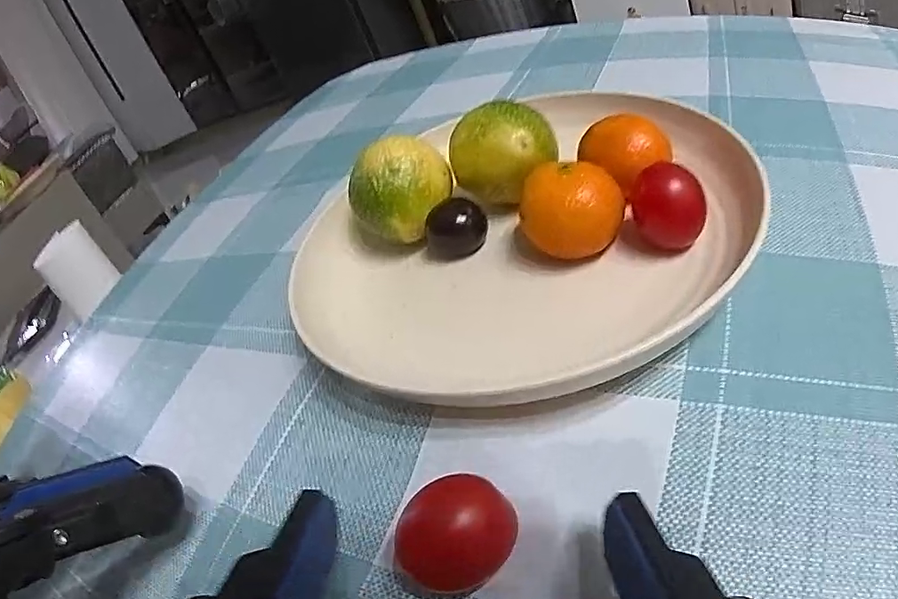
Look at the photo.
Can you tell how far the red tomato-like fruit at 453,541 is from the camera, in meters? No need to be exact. 0.13 meters
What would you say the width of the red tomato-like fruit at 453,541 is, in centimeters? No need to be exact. 3 centimeters
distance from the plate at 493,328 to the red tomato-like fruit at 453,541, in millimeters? 91 millimeters
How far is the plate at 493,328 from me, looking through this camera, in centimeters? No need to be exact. 20 centimeters
